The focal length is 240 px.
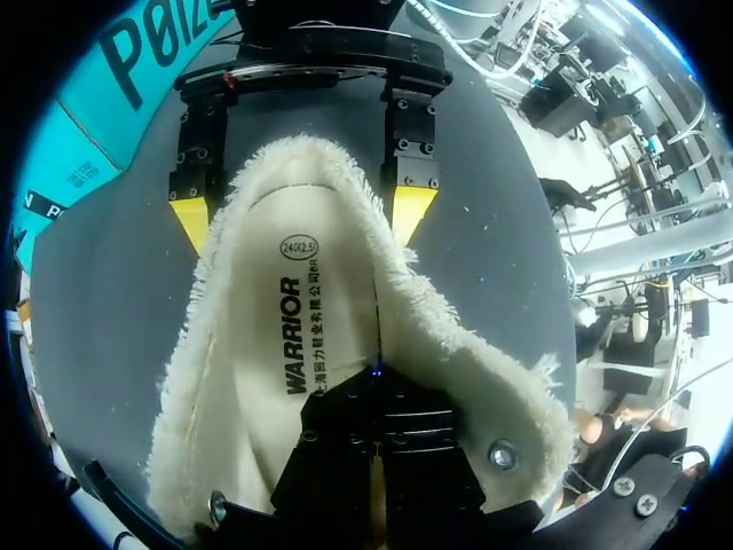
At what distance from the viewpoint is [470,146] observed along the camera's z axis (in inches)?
6.77

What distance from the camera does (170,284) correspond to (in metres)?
0.101

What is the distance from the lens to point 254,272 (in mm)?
98

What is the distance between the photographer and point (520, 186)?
18.3 cm

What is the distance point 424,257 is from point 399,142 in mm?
70

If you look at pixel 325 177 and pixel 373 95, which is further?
pixel 373 95

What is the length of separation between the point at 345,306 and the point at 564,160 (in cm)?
216.6

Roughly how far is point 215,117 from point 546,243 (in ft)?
0.851

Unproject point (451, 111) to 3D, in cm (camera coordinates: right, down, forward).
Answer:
(7.1, -15.8, 17.5)

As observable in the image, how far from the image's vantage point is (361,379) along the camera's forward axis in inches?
3.63

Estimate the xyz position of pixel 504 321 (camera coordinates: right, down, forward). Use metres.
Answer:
(0.092, 0.028, 0.154)

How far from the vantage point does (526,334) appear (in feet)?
0.523

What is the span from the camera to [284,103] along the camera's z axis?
13.3 centimetres

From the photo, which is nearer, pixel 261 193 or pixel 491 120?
pixel 261 193

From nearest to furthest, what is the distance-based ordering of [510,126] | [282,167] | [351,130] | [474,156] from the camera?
[282,167] → [351,130] → [474,156] → [510,126]

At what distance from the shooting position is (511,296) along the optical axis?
0.522 ft

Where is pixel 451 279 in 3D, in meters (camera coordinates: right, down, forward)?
(0.048, -0.002, 0.146)

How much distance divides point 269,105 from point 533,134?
189.4cm

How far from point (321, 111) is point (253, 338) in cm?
15.5

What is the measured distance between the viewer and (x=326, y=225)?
10.6 cm

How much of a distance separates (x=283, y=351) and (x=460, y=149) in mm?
190

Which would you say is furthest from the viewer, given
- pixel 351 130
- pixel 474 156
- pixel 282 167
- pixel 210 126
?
pixel 474 156

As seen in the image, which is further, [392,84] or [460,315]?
[460,315]
